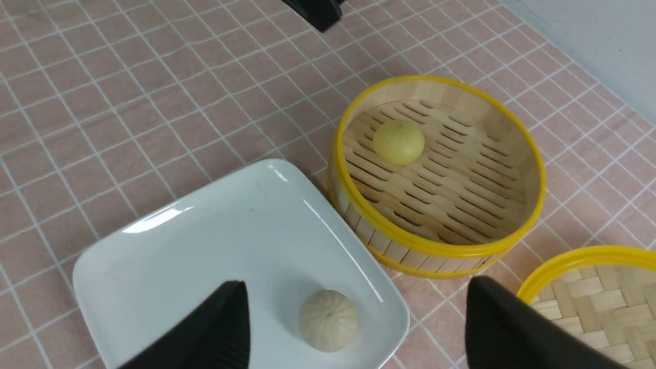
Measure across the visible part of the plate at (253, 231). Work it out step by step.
Actual size ≈ 27.7 cm
Edge pixels: (76, 264), (377, 264)
Apparent size = 377 − 76 = 301 px
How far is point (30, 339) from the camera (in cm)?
39.7
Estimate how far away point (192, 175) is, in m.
0.506
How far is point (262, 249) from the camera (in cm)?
46.6
